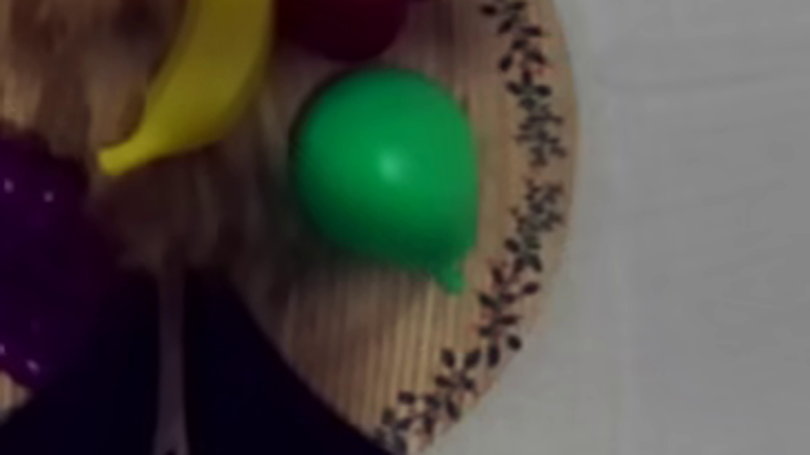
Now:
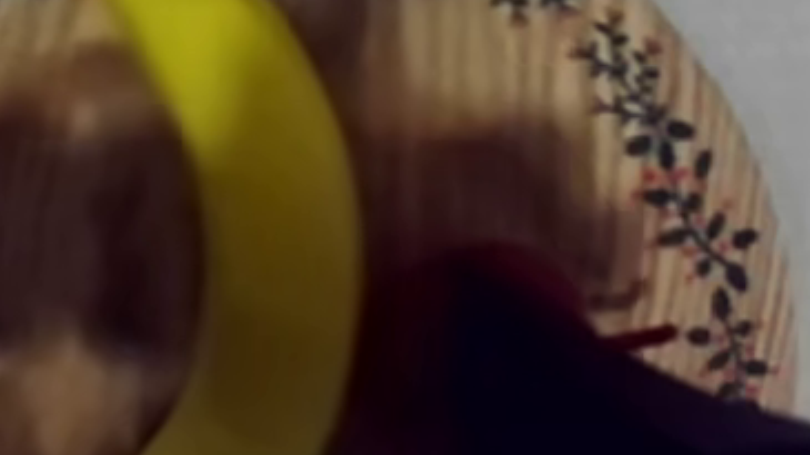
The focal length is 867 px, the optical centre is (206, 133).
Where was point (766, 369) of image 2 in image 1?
[541, 32]
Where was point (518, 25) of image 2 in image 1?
out of view
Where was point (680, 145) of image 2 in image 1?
out of view
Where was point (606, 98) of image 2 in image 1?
out of view
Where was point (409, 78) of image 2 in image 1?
out of view
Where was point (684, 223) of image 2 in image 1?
out of view
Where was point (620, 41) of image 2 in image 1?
out of view
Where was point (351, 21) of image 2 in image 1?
out of view
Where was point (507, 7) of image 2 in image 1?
out of view
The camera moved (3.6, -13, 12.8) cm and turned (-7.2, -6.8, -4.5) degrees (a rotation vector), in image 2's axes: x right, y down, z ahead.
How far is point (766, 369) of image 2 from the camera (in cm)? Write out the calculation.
Match in image 1: (541, 32)
Lens distortion: too large to triangulate
Estimated depth ≈ 17.9 cm
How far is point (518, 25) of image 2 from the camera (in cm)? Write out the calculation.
Match in image 1: out of view, so can't triangulate
Estimated depth ≈ 18.0 cm
